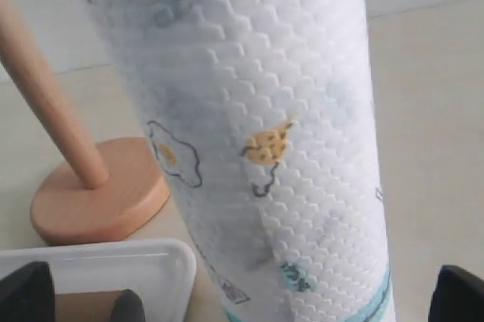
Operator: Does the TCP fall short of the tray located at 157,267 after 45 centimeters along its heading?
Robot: no
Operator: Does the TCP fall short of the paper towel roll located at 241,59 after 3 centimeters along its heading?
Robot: no
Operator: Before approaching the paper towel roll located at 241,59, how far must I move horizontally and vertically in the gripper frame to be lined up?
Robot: left: 0.1 centimeters, up: 5.7 centimeters
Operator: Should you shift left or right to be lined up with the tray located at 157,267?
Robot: left
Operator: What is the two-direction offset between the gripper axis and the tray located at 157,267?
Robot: left: 6.5 centimeters, down: 11.4 centimeters
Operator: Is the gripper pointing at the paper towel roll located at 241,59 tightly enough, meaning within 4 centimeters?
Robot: no
